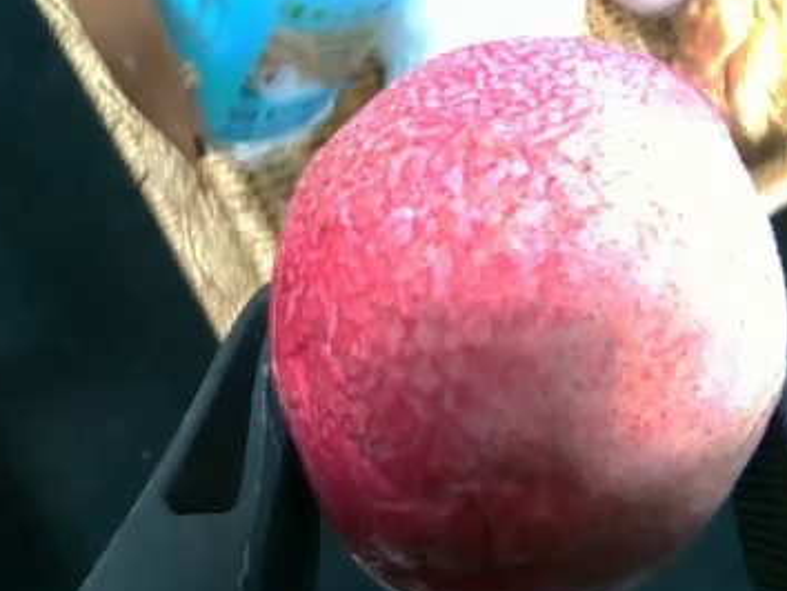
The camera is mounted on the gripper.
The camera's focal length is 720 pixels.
**Question:** Is the red-pink fuzzy peach @ (528, 323) more than 0.03 m wide, edge to edge?
**Answer:** yes

